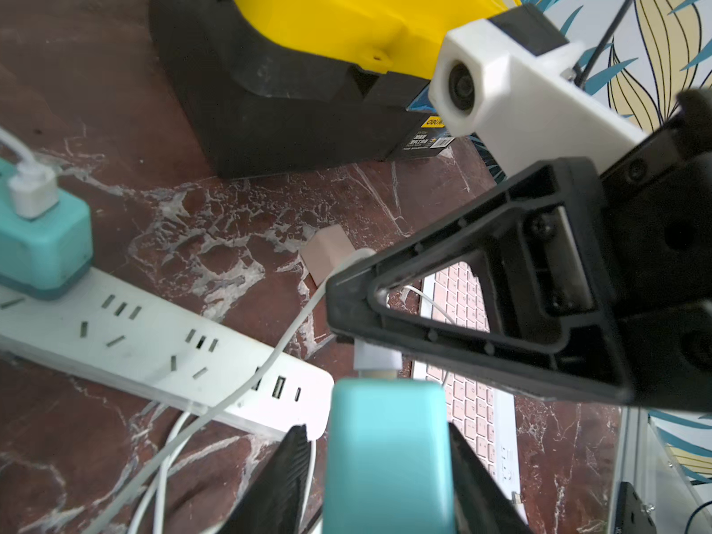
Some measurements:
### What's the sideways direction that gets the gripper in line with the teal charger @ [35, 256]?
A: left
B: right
A

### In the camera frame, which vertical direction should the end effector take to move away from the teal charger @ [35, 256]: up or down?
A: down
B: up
A

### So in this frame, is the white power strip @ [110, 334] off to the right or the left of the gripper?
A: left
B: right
A

